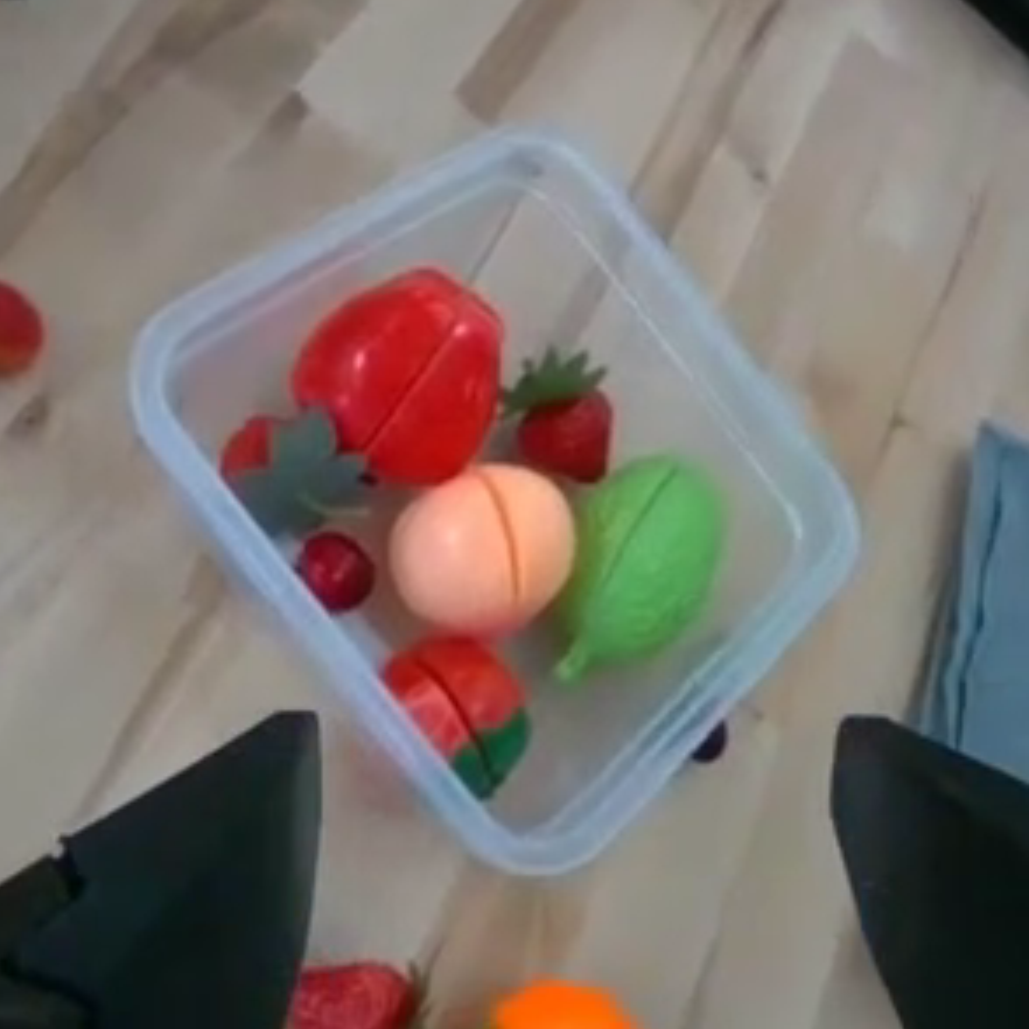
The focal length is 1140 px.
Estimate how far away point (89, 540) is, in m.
0.315
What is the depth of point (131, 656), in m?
0.310
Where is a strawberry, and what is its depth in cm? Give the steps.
Position in the image: (558, 400)
Edge pixels: (519, 416), (610, 416)
Apparent size = 610 - 519 = 91 px
Actual size: about 2.9 cm
Distance from the camera = focal length * actual size / apparent size = 1140 * 2.9 / 91 = 36.3 cm
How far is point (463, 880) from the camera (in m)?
0.332
